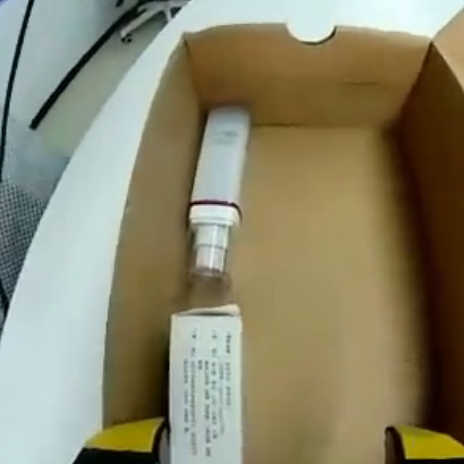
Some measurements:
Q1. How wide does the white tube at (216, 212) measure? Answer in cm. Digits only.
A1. 2.7

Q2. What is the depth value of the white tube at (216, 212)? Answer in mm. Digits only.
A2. 178

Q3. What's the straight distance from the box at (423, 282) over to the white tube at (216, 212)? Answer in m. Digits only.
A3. 0.130

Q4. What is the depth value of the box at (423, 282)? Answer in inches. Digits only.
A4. 7.6

